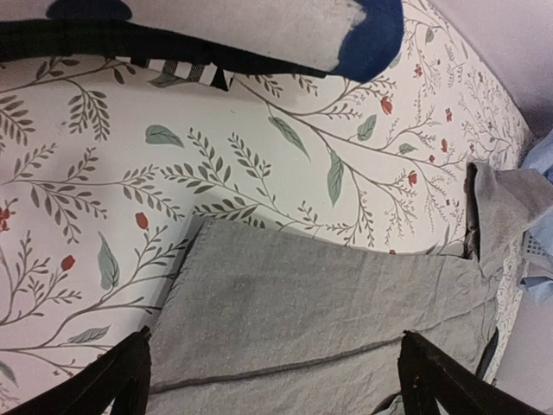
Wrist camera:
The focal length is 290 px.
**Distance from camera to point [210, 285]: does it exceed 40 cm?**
Nope

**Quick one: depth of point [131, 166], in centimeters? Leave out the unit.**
14.7

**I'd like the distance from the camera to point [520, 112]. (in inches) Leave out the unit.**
17.9

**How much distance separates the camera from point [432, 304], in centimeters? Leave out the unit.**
30.0

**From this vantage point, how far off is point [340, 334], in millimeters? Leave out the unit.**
232

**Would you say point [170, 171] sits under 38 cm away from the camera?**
Yep

